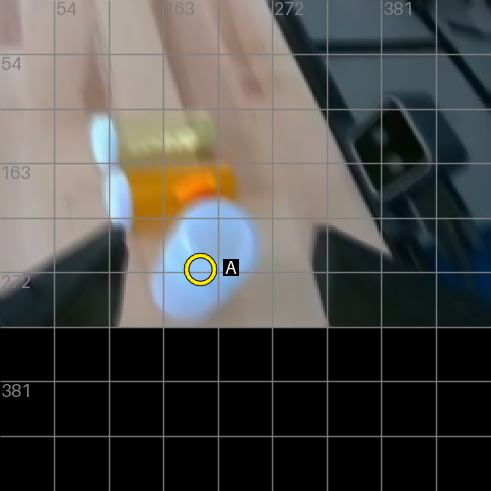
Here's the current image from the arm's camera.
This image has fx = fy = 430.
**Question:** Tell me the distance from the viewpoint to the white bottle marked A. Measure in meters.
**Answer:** 0.154 meters

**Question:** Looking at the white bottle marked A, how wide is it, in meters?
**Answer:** 0.032 meters

